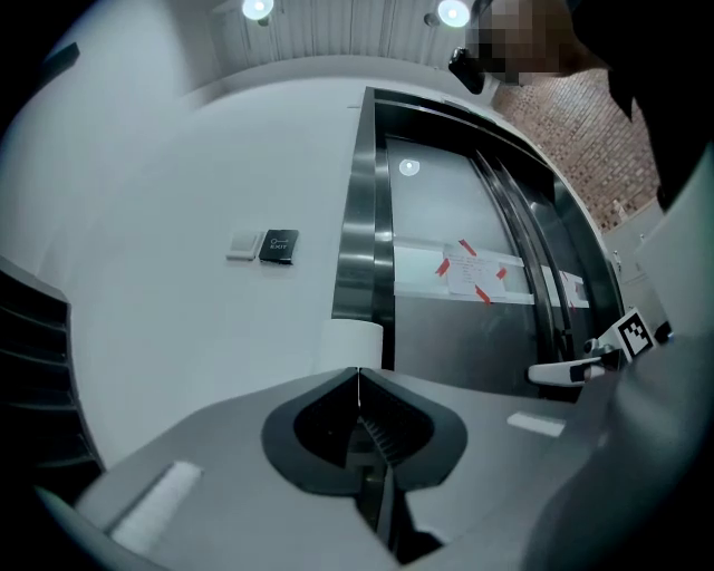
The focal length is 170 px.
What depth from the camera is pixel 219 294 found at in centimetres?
34.1

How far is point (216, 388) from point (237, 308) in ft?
0.623

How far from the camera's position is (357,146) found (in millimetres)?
511

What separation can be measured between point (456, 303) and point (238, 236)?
0.734 meters

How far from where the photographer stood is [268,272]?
370 millimetres

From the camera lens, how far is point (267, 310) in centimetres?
34.0

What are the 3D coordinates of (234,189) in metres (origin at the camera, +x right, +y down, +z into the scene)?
(-0.425, -0.330, 0.461)

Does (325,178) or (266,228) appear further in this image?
(325,178)

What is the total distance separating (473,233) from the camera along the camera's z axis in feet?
2.244

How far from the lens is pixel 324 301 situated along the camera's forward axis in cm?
35.7

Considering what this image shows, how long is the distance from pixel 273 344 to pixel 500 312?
787 mm

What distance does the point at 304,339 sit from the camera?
326 mm

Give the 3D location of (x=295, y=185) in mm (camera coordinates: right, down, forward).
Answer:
(-198, -312, 471)

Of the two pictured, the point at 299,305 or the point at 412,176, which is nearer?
the point at 299,305

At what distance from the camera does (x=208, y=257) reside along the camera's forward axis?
0.372 metres

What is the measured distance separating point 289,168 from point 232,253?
1.189ft

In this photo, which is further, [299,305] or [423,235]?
[423,235]
